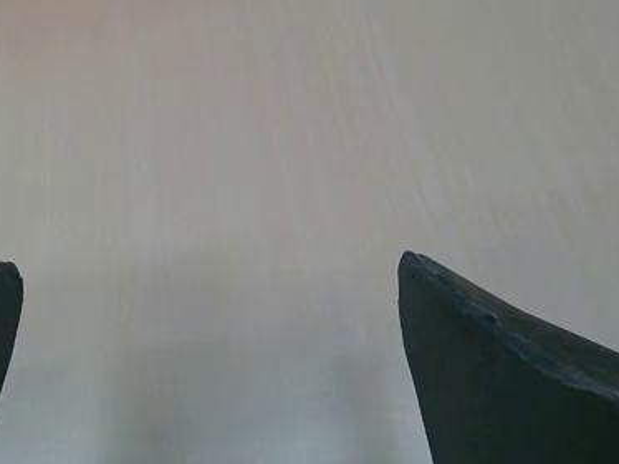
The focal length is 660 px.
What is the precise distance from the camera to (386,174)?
8.90 inches

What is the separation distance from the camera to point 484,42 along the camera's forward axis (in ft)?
0.836

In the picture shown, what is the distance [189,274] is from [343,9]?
0.128 m

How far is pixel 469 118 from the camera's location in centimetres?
23.8

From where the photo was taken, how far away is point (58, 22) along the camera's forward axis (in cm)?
25.4

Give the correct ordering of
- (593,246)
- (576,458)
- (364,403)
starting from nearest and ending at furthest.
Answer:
(576,458) < (364,403) < (593,246)

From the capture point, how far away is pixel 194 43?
25.0cm

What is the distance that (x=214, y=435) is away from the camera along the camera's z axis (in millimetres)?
184

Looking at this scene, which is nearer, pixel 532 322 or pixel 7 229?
pixel 532 322

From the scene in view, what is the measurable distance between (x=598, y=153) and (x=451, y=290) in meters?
0.136

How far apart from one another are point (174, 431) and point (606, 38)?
0.694ft

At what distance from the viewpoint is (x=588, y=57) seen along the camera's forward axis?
0.829 feet

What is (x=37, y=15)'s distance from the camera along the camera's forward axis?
255 mm

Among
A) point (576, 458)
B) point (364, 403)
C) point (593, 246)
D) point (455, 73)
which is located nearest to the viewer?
point (576, 458)

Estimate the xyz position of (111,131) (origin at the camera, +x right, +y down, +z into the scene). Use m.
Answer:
(-0.072, -0.036, 0.230)

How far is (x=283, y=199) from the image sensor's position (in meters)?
0.220

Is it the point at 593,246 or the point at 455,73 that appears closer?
the point at 593,246

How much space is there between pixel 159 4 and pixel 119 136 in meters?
0.067

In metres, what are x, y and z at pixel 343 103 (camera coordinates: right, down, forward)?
(0.012, -0.047, 0.239)

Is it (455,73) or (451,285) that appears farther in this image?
(455,73)

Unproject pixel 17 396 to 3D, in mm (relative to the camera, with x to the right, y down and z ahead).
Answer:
(-86, 49, 186)

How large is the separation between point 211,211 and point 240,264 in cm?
2.2

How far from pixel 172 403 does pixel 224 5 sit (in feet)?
0.521
